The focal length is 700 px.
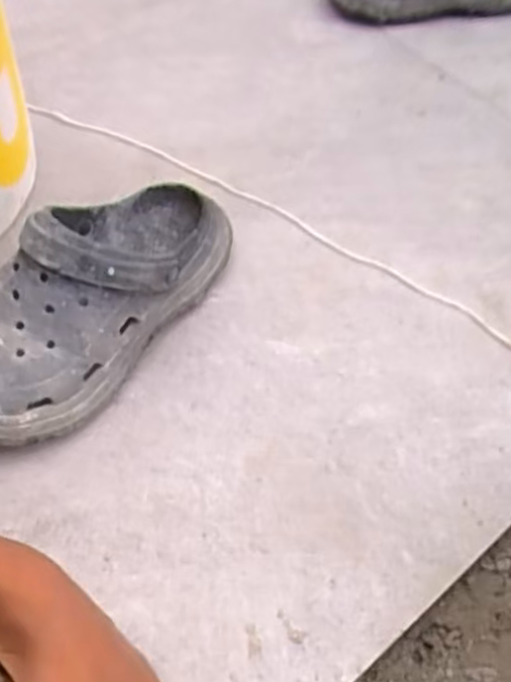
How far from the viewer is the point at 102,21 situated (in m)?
0.71

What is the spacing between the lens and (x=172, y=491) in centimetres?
44.2

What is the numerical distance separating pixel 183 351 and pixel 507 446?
231 mm

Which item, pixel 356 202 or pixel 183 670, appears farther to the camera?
pixel 356 202

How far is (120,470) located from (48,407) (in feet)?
0.20

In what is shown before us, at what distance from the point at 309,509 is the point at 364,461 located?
5.1 centimetres

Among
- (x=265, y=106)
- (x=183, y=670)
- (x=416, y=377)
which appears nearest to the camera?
(x=183, y=670)

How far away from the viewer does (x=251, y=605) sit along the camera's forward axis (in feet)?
1.32

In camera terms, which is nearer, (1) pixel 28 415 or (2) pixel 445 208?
(1) pixel 28 415

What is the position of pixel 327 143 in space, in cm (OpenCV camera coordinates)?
(6.4, -17.6, 63.3)

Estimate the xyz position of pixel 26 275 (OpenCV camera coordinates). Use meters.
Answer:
(-0.143, -0.041, 0.437)

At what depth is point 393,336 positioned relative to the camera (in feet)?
1.68

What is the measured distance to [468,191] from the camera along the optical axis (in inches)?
23.35

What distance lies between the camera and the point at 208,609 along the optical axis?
401 mm

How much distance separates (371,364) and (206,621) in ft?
0.69

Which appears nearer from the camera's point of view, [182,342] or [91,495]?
[91,495]

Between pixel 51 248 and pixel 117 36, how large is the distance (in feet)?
1.15

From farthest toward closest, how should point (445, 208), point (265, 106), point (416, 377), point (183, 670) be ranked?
point (265, 106) → point (445, 208) → point (416, 377) → point (183, 670)

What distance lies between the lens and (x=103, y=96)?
632 mm

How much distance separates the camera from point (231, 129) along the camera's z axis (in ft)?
2.09

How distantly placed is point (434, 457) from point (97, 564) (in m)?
0.23

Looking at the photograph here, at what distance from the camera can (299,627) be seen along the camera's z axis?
0.40 metres

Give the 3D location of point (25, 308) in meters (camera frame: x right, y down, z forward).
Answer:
(-0.145, -0.020, 0.439)
